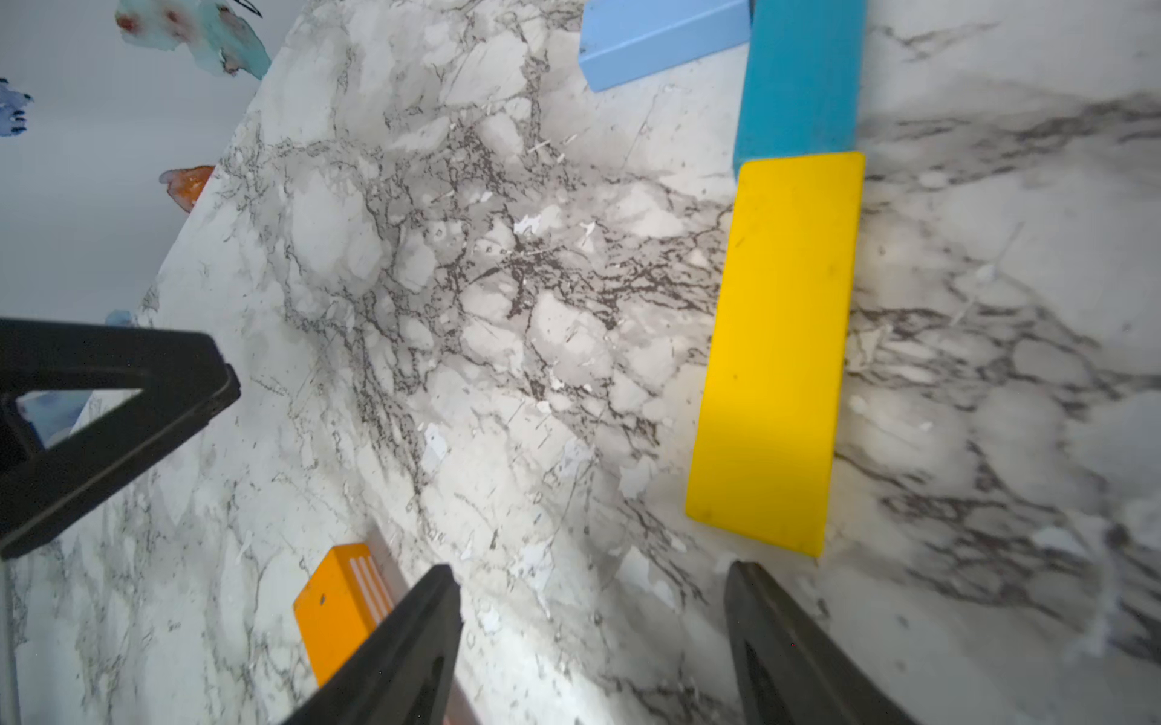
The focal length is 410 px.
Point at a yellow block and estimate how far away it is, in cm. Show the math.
Position in the image: (764, 449)
Opposite edges: (752, 538), (796, 158)
Span in the image = sqrt((796 - 752)**2 + (538 - 158)**2) = 383 px
Actual span ~ 8.8 cm
Distance = focal length * actual span / span in the image = 410 * 8.8 / 383 = 9.4 cm
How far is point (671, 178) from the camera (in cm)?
13.7
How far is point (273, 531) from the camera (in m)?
0.19
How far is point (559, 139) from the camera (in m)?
0.17
